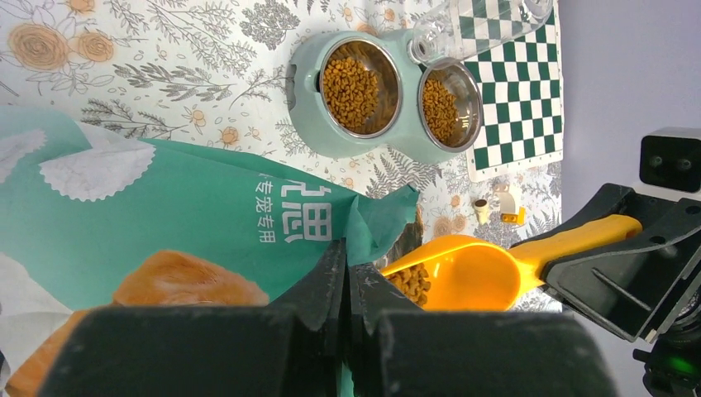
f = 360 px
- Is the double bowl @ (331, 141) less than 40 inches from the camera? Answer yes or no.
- yes
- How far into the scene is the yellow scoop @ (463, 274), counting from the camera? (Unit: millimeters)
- 222 millimeters
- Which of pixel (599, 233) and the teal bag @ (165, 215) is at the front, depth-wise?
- the teal bag @ (165, 215)
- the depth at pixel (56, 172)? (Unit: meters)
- 0.189 meters
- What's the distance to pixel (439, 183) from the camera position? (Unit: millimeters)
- 576 millimeters
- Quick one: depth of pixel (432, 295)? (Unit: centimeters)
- 22.4 centimeters
